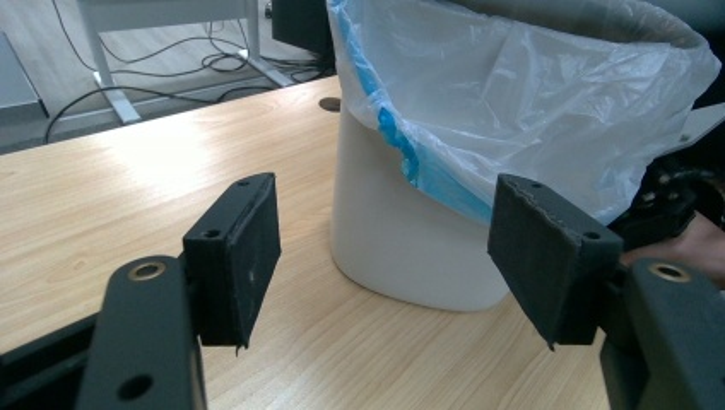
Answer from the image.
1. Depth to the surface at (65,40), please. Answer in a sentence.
Its depth is about 2.01 m.
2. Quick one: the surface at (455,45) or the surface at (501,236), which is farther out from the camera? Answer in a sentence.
The surface at (455,45) lies farther out.
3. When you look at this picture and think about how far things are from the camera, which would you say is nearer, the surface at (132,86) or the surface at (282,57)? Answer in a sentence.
It looks like the surface at (132,86) is nearer.
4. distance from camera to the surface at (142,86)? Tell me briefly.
Maybe 1.78 m.
